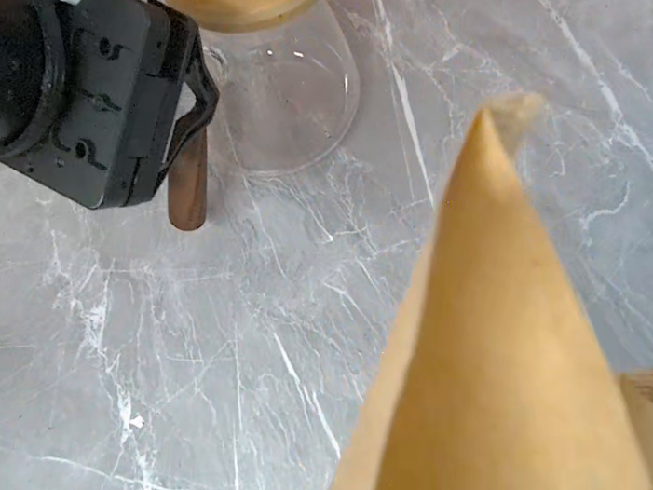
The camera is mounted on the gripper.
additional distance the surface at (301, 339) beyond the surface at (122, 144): 15 cm.
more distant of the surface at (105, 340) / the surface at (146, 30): The surface at (105, 340).
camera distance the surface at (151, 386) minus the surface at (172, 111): 13 cm.
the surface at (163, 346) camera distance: 37 cm.
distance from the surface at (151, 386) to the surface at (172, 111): 18 cm.
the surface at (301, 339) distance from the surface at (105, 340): 12 cm.
